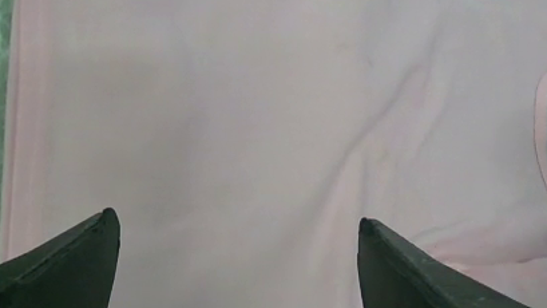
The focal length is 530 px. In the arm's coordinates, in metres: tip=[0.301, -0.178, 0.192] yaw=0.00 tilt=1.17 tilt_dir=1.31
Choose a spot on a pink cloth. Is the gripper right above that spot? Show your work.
Pink cloth: at (278, 42)
Where the gripper would land: (87, 251)
Gap right in the image: about 0.124 m
Gap up in the image: about 0.158 m
Image right, in the arm's axes = (cos(yaw), sin(yaw)) = (cos(0.00), sin(0.00)) = (1.000, 0.000)
Image up, in the arm's axes = (-sin(yaw), cos(yaw)) = (0.000, 1.000)
Move = gap right * image right + gap up * image up = 0.124 * (1.000, 0.000) + 0.158 * (0.000, 1.000) = (0.124, 0.158) m
New position = tip + move = (0.301, -0.178) + (0.124, 0.158) = (0.425, -0.020) m
Distance to move = sqrt(0.124^2 + 0.158^2) = 0.201 m
Lined up (within 0.02 m)? 0.201 >= 0.02, so no
